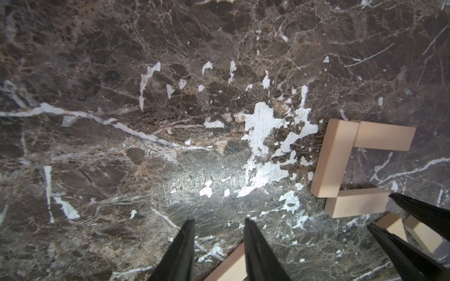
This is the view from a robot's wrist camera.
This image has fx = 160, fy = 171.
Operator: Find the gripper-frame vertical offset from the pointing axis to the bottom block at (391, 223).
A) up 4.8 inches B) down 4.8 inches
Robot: B) down 4.8 inches
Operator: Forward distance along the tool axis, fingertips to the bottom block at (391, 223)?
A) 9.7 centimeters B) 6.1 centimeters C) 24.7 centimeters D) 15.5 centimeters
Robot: A) 9.7 centimeters
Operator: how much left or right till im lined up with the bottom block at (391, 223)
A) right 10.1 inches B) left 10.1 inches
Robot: A) right 10.1 inches
